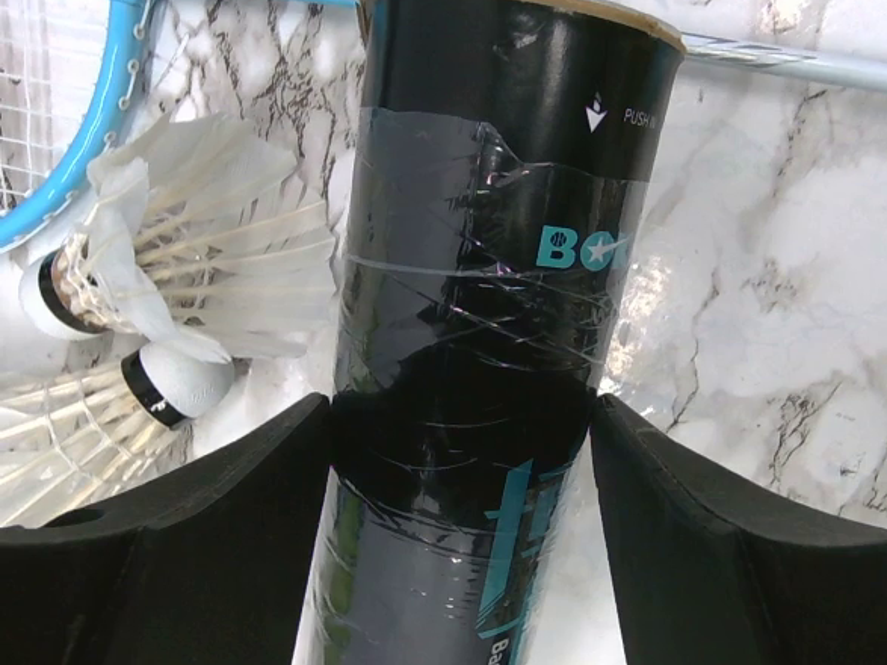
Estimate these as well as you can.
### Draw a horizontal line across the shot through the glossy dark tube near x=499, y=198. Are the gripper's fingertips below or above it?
Below.

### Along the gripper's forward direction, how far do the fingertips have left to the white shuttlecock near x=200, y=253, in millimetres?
53 millimetres.

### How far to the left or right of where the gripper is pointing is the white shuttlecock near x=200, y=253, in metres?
Left 0.081 metres.

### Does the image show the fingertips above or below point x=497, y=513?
Above.

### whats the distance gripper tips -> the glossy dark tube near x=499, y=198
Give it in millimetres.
62 millimetres.

